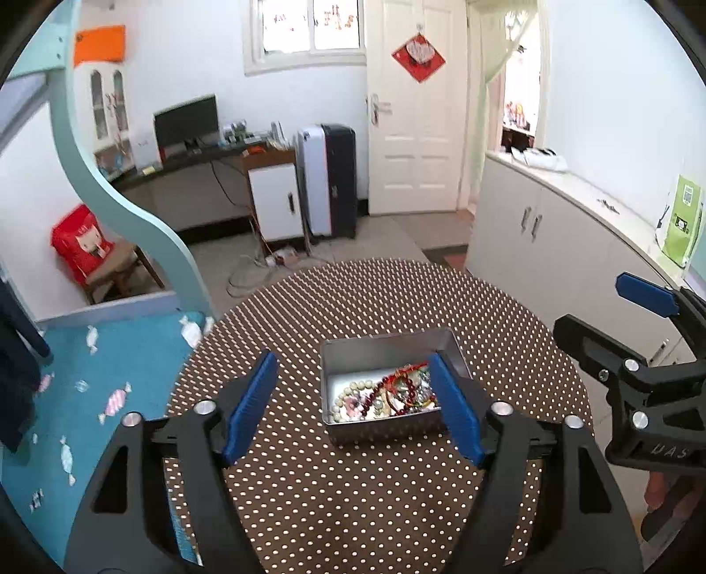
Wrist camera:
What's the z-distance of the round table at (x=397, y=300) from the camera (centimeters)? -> 42.3 cm.
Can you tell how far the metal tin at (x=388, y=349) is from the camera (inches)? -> 11.7 in.
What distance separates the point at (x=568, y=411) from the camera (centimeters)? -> 24.1 cm.
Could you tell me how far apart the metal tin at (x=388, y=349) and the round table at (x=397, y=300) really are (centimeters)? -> 13.8 cm.
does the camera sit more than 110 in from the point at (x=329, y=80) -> No.
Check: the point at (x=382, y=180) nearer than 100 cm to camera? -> No.
